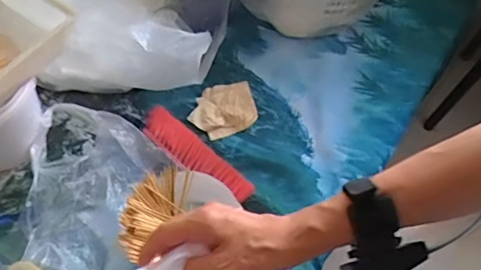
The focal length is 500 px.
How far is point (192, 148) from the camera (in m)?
0.933
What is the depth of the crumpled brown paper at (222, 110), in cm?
102.9
